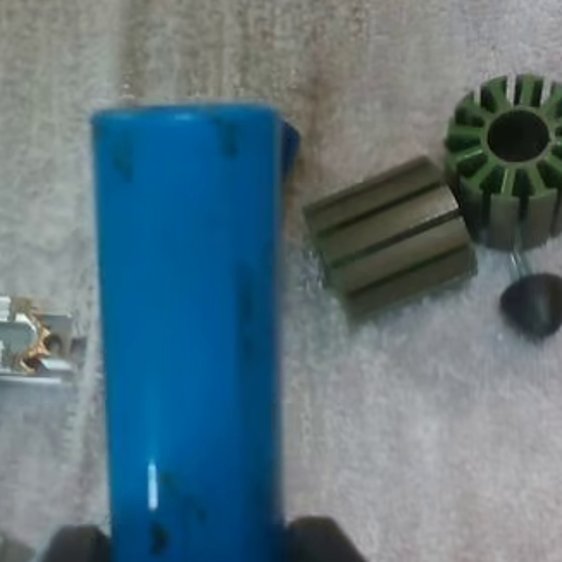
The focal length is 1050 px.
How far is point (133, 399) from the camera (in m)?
0.086
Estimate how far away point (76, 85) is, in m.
0.397
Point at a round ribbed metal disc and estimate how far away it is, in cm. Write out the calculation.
Position in the image: (518, 133)
Edges: (492, 245), (536, 76)
Apparent span = √((536 − 492)² + (245 − 76)²) = 175 px
Actual span ≈ 5.2 cm
Distance = focal length × actual span ÷ apparent span = 1050 × 5.2 ÷ 175 = 31.2 cm
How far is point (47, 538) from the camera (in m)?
0.342
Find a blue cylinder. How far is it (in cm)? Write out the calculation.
Position in the image: (188, 176)
Edges: (107, 390), (278, 390)
Apparent span = 278 − 107 = 171 px
Actual span ≈ 1.4 cm
Distance = focal length × actual span ÷ apparent span = 1050 × 1.4 ÷ 171 = 8.6 cm
